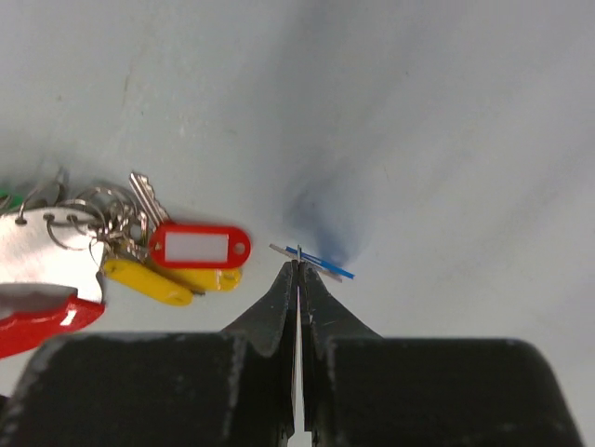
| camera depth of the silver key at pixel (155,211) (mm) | 175 |
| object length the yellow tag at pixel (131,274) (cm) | 4.7 |
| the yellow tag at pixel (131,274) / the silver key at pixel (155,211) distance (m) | 0.034 |
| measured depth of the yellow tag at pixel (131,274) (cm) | 17.9 |
